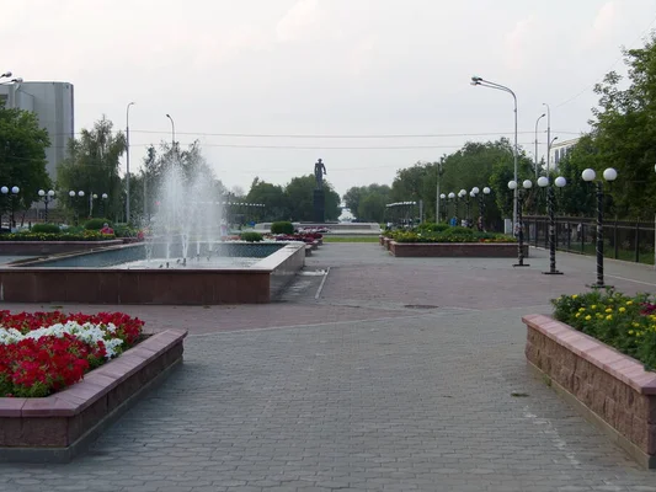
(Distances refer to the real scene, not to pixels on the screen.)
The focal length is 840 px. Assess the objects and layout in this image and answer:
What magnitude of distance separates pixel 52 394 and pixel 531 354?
18.0 feet

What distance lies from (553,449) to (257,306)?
32.0 feet

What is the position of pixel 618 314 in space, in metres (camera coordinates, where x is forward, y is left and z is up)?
(7.94, -2.73, -0.64)

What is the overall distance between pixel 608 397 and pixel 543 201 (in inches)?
2029

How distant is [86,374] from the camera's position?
6.92 meters

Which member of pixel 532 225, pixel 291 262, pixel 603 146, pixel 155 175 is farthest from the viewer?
pixel 155 175

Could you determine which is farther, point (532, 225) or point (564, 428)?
point (532, 225)

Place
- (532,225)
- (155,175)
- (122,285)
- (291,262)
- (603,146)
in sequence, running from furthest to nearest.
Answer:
(155,175) → (532,225) → (603,146) → (291,262) → (122,285)

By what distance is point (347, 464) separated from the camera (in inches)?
231

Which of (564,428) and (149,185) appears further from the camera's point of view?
(149,185)

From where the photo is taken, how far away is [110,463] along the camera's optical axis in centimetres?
588

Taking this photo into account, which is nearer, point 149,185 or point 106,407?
point 106,407

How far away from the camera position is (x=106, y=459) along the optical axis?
235 inches

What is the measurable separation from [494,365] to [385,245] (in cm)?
3315

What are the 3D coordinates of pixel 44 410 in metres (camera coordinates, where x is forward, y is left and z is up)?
(5.75, 1.93, -1.12)

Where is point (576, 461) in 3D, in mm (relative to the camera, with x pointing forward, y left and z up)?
(6010, -1771, -1539)

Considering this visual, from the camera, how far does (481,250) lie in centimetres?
3449

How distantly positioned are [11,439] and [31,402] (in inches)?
10.9

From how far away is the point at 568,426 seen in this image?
7003mm

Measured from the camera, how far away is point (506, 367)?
967cm

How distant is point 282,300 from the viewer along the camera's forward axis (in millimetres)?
16887

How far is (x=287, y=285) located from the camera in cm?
2026

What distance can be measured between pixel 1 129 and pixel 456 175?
1473 inches
